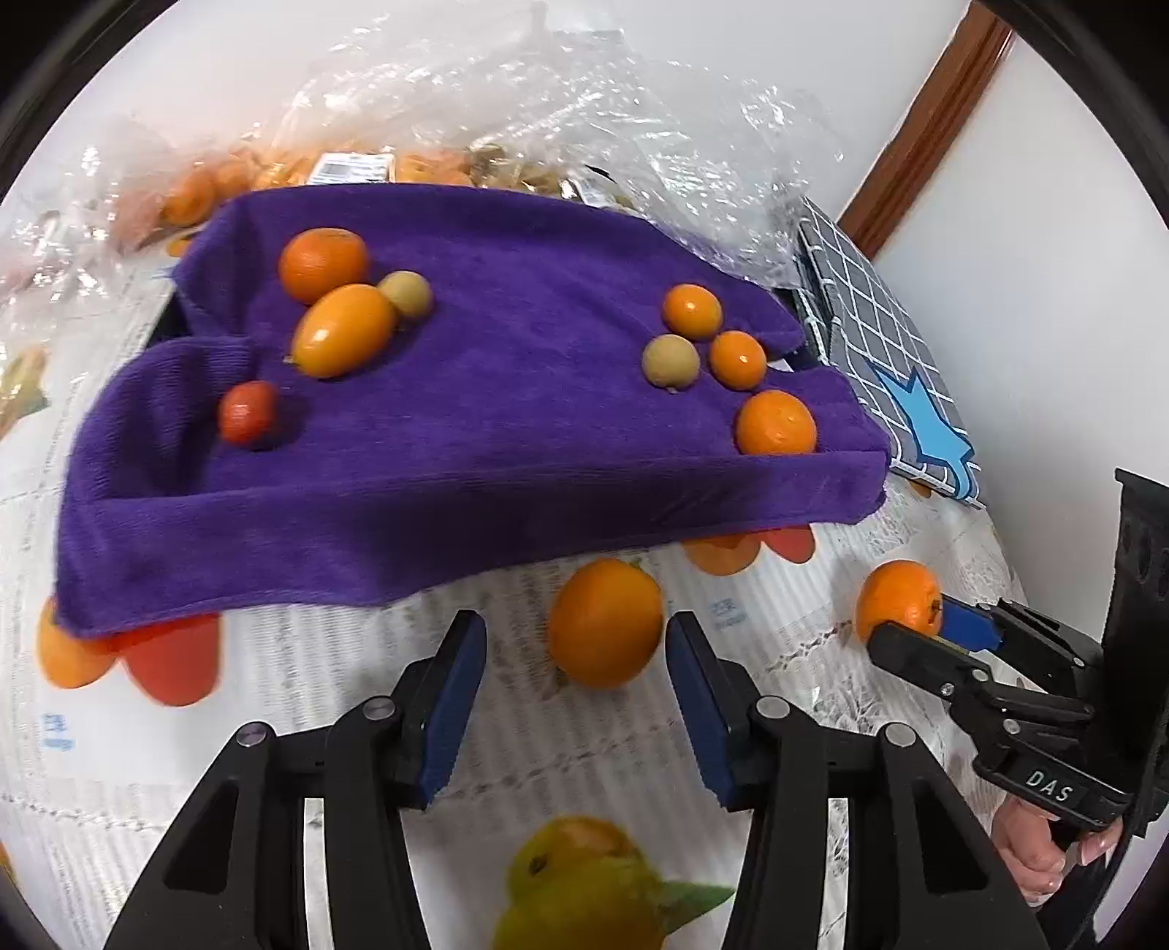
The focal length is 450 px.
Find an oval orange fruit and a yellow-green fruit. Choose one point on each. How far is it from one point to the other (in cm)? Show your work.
Oval orange fruit: pixel (606, 614), depth ~ 11.1 cm
Yellow-green fruit: pixel (403, 288), depth ~ 16.1 cm
Gap across the image ~ 14.2 cm
Depth gap = 16.1 - 11.1 = 5.0 cm
Straight-line distance = sqrt(gap across the image**2 + depth gap**2) = sqrt(14.2**2 + 5.0**2) = 15.1 cm
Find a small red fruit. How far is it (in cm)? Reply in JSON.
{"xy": [249, 403], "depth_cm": 11.0}
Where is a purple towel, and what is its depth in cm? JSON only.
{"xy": [505, 433], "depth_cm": 16.2}
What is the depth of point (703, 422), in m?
0.206
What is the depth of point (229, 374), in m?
0.122
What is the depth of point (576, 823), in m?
0.104
